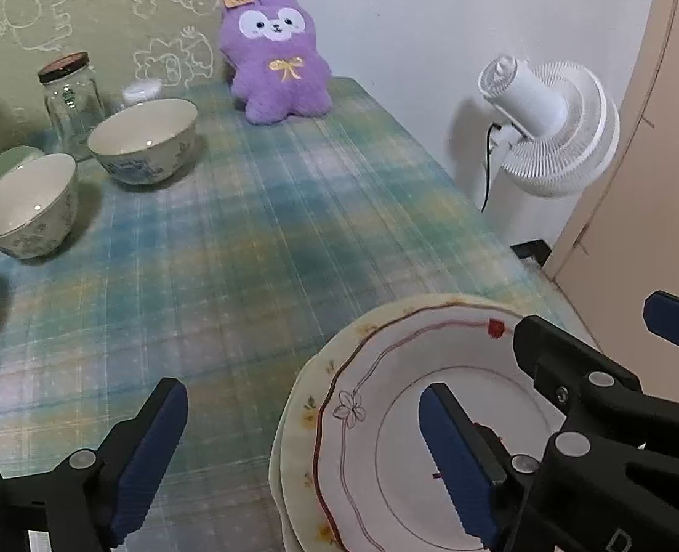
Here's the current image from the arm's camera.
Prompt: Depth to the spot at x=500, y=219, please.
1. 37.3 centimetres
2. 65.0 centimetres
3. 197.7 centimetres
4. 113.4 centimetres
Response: 4

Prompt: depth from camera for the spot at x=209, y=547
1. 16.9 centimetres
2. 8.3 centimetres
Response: 1

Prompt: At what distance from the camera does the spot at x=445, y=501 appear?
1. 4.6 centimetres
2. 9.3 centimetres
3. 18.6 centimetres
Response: 3

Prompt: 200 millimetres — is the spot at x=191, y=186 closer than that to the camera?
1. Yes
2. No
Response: 2

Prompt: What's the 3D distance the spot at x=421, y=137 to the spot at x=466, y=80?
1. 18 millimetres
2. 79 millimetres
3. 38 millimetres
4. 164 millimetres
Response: 4

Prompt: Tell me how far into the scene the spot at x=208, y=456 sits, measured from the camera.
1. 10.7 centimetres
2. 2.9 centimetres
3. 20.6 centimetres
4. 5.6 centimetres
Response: 3

